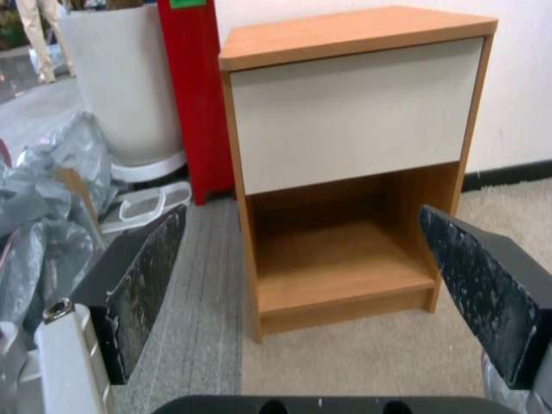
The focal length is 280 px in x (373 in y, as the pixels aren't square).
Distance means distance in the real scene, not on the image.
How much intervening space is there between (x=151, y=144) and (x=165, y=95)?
5.60 inches

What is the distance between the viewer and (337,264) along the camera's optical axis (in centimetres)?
64.8

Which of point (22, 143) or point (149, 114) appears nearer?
point (149, 114)

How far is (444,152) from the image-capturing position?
0.468 m

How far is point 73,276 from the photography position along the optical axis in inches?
24.24

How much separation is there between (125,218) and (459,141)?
38.47 inches

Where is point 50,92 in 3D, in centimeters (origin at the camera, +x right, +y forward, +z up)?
(-218.1, 268.2, 82.7)

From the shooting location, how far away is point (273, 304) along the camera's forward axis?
58.3 centimetres

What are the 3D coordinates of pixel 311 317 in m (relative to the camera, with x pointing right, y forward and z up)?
(0.076, 0.605, -0.180)

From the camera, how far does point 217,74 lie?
845 millimetres

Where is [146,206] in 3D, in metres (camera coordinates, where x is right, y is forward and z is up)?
(-0.470, 1.013, 0.001)

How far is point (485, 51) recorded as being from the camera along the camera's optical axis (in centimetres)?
39.9

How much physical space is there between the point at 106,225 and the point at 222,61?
0.798m

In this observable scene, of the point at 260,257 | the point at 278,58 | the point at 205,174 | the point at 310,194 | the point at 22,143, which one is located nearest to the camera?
the point at 278,58

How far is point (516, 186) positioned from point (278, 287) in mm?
895

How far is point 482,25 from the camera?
0.376m

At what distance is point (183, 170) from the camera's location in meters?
1.151

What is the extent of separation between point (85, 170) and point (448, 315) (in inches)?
43.25

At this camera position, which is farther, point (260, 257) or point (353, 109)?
point (260, 257)

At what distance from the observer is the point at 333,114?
1.380 ft

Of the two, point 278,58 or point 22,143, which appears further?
point 22,143

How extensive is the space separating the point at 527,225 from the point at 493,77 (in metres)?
0.334

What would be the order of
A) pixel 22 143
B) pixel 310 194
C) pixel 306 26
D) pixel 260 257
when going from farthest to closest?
1. pixel 22 143
2. pixel 310 194
3. pixel 260 257
4. pixel 306 26
